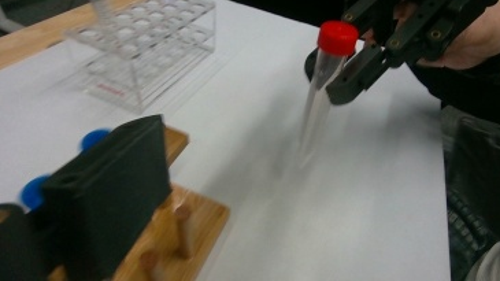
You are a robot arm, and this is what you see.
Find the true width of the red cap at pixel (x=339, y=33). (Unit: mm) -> 20 millimeters
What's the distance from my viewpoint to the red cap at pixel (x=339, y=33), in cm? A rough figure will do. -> 16 centimeters
